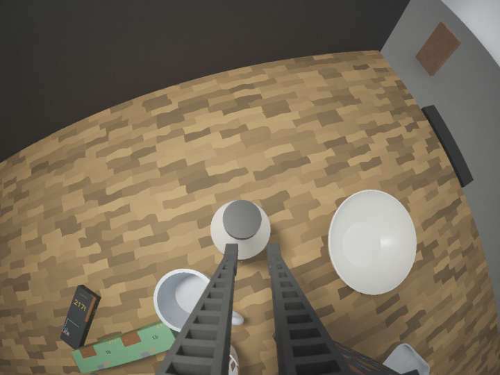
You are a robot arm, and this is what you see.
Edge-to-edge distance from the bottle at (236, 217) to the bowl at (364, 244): 8.8 cm
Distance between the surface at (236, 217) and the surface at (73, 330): 33.8 cm
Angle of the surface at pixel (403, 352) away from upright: 90°
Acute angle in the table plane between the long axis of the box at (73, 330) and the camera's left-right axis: 67°
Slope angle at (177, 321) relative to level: 88°
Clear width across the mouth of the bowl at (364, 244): 14.8 cm
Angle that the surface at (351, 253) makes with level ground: 0°
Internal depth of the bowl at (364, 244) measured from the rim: 4.5 cm
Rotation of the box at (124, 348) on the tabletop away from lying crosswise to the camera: 26°
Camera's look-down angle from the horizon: 72°
